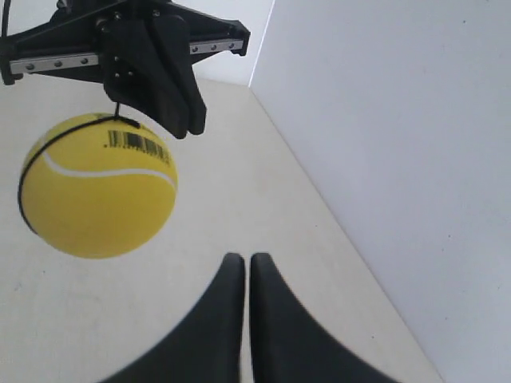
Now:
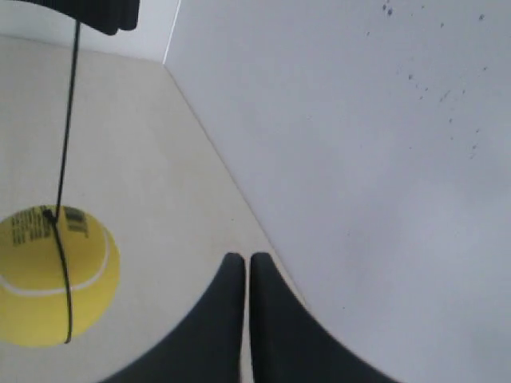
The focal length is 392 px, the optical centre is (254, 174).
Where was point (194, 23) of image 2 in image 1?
[279, 44]
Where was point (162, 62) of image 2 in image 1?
[248, 85]
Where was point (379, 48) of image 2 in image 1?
[478, 28]
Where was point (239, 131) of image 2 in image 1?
[323, 138]
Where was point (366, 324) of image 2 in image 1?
[472, 335]
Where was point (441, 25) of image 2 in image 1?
out of view
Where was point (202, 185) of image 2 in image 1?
[284, 192]
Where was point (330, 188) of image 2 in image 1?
[424, 185]
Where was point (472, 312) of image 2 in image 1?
out of view
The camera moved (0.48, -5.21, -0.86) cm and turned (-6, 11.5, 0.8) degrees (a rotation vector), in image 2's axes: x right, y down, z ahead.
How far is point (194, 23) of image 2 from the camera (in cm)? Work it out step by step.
Match in image 1: (279, 44)
Lens distortion: small
Without the rotation = (279, 44) rotated by (6, -11.5, -0.8) degrees = (197, -5)
Shift in y = -5 - 23 = -28 px
Pixels from centre = -5 - 174 = -179 px
Depth = (focal length · move down - pixels from centre · move ahead) / shift = (392 · (-5.21) - (-179) · (-0.86)) / (-28) = (-2042.32 - 153.94) / (-28) = -2196.26 / (-28) = 78.4 cm
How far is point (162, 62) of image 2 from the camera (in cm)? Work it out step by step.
Match in image 1: (248, 85)
Lens distortion: small
Without the rotation = (248, 85) rotated by (6, -11.5, -0.8) degrees = (165, 38)
Shift in y = 38 - 62 = -24 px
Pixels from centre = 38 - 174 = -136 px
Depth = (focal length · move down - pixels from centre · move ahead) / shift = (392 · (-5.21) - (-136) · (-0.86)) / (-24) = (-2042.32 - 116.96) / (-24) = -2159.28 / (-24) = 90.0 cm
